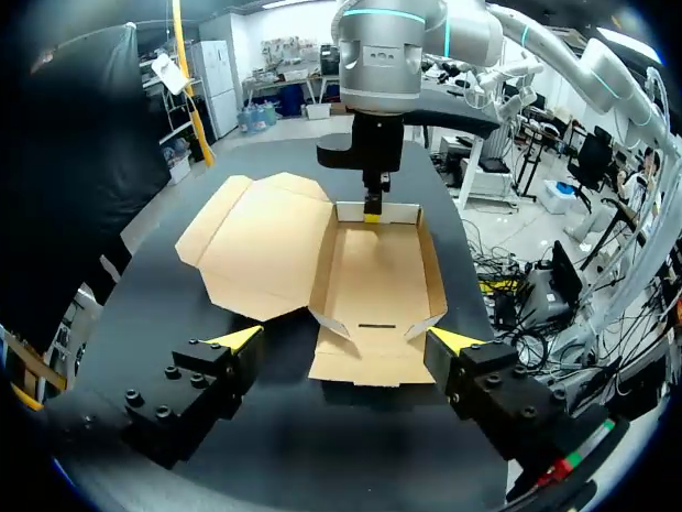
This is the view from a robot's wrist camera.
| lens-to-point column 182, row 203 distance | 493 mm |
| range delta point column 277, row 243 minus point column 286, row 379 | 58 mm |
| depth to point column 465, row 213 | 1611 mm |
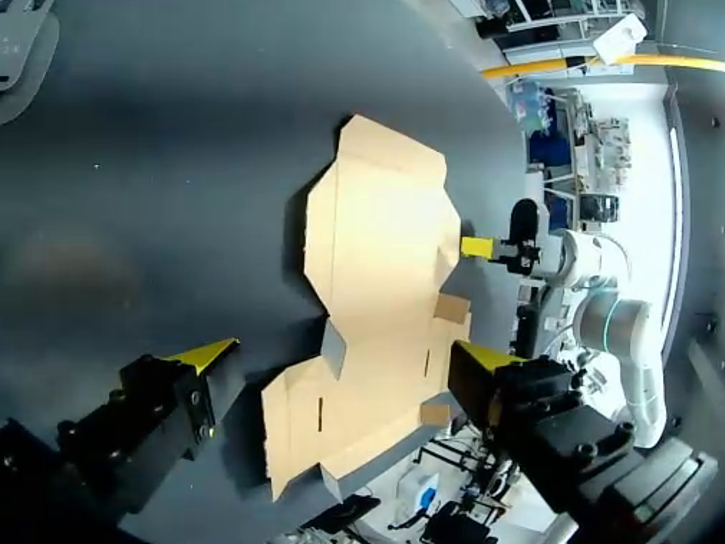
| lens-to-point column 537, row 42 distance | 2429 mm |
| range delta point column 329, row 449 minus point column 237, row 200 | 102 mm |
| depth to point column 404, row 405 | 386 mm |
